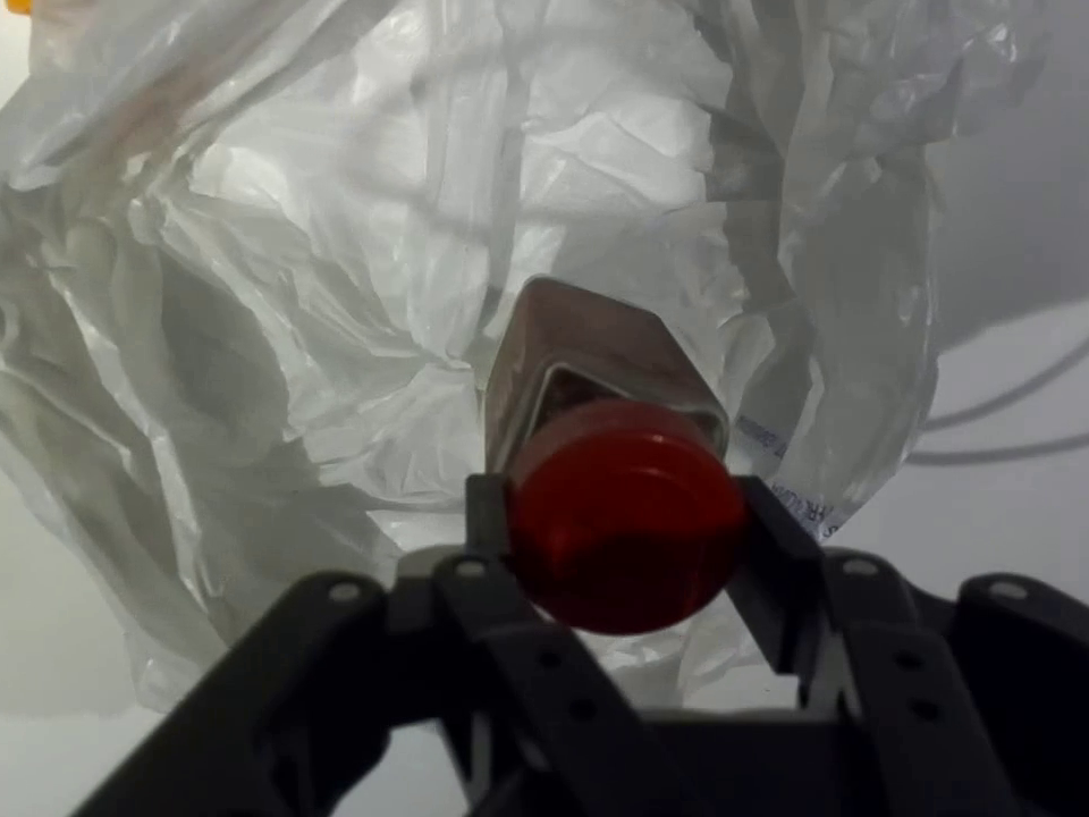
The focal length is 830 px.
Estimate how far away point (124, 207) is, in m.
0.257
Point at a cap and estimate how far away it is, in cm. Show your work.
Pixel: (625, 503)
Edges: (509, 519), (746, 513)
Apparent span = sqrt((746 - 509)^2 + (519 - 513)^2) = 237 px
True span: about 4.2 cm
Depth = focal length * true span / apparent span = 830 * 4.2 / 237 = 14.7 cm
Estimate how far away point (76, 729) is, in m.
0.409
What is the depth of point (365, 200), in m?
0.279
